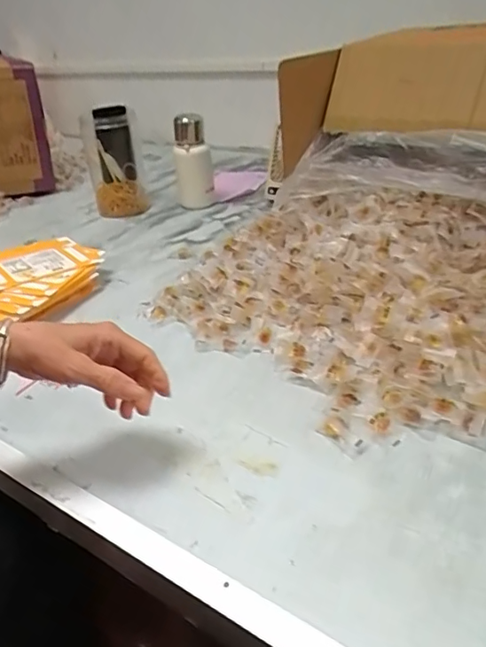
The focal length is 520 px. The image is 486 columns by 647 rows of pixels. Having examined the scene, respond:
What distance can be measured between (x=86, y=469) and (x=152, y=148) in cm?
120.8

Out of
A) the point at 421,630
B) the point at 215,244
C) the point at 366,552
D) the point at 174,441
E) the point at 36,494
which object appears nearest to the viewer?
the point at 421,630

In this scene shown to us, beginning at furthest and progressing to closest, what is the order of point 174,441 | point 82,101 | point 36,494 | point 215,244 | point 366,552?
1. point 82,101
2. point 215,244
3. point 174,441
4. point 36,494
5. point 366,552

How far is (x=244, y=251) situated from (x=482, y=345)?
1.271 ft

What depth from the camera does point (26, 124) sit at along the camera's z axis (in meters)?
1.140

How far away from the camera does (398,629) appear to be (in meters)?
0.347

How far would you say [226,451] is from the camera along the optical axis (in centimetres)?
49.7

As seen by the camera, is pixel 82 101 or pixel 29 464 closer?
pixel 29 464

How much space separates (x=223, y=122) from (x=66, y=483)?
1220mm

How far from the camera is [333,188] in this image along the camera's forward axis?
83.6 centimetres

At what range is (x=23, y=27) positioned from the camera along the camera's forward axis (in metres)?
1.600

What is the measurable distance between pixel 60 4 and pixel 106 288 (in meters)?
1.148

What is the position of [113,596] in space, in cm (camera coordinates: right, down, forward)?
(-13.7, 28.9, 55.2)

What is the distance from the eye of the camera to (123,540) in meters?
0.417

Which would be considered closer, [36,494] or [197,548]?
[197,548]

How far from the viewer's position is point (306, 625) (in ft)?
1.157

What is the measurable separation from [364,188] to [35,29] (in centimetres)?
135.3

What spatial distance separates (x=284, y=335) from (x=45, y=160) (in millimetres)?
890

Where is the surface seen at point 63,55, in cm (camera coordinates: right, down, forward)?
(-56.5, -84.3, 163.7)

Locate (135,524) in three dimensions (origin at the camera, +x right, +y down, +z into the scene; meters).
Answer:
(-0.089, 0.166, 0.429)

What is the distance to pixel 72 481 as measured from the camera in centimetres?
47.6

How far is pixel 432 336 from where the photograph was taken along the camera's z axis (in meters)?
0.558

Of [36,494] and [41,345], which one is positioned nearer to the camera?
[41,345]
